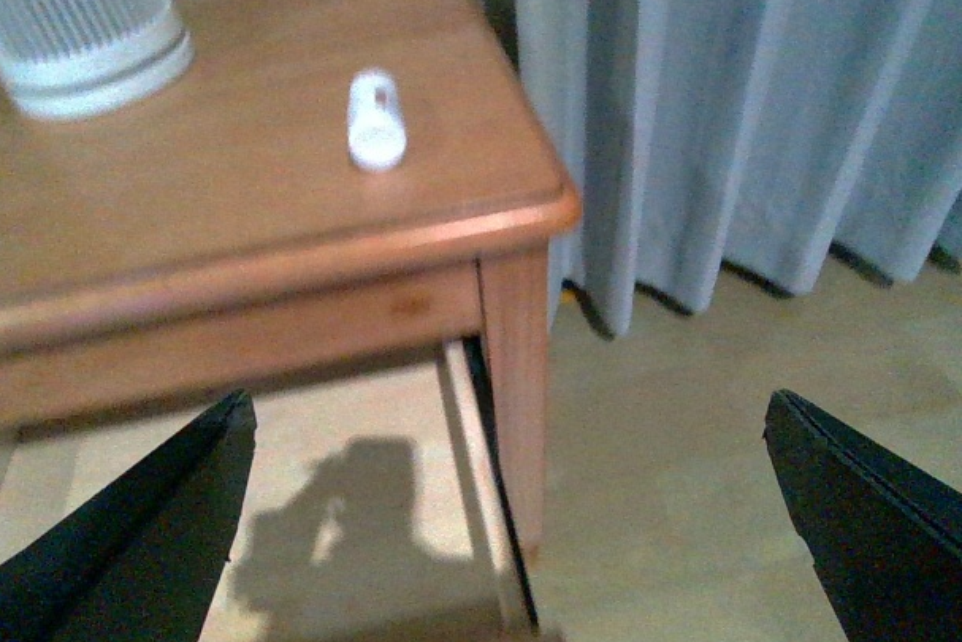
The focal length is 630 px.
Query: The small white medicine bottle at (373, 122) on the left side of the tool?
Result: yes
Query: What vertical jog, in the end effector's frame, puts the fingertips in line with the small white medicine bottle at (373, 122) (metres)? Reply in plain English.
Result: The gripper's vertical error to the small white medicine bottle at (373, 122), expressed in its own frame, is 0.026 m down.
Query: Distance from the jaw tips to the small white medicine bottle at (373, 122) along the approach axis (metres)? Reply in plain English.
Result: The along-axis distance from the fingertips to the small white medicine bottle at (373, 122) works out to 0.246 m.
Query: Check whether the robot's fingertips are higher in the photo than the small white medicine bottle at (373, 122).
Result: No.
